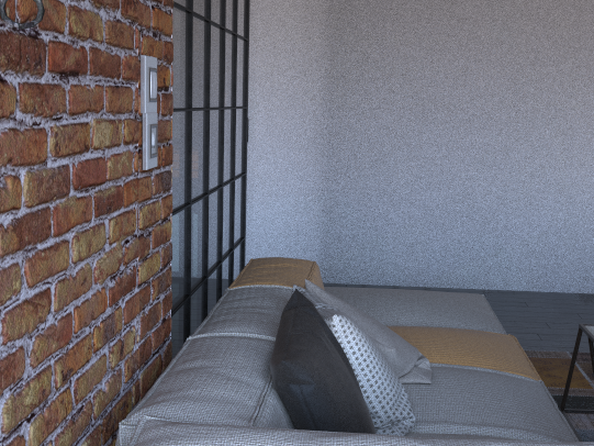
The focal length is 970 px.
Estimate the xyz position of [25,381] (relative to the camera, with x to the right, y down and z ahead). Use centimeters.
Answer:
(-42, 25, 157)

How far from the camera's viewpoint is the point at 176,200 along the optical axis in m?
3.76

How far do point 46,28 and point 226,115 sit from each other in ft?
11.1

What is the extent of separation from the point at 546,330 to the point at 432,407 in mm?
3022

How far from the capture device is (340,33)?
6581 millimetres

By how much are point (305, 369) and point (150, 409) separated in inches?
14.1

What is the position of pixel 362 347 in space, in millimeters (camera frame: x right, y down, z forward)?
(167, 317, 2460)

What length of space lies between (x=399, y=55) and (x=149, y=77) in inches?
176

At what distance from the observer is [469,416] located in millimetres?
2618

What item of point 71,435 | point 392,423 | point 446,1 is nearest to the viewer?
point 71,435

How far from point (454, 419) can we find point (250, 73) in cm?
440

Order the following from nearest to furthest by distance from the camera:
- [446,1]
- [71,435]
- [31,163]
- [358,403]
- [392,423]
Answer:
[31,163], [71,435], [358,403], [392,423], [446,1]

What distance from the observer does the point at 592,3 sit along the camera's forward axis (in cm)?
643

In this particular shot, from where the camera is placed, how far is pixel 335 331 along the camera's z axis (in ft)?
7.90

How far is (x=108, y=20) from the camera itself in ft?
6.53

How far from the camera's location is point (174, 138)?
3687 mm

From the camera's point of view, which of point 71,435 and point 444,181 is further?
point 444,181

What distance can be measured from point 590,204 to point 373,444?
529 centimetres

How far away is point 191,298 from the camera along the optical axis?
415 cm

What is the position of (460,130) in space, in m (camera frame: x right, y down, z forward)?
(1.11, -0.63, 6.59)

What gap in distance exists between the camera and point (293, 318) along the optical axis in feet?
7.86

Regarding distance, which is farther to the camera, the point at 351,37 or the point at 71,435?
the point at 351,37

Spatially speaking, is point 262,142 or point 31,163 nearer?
point 31,163
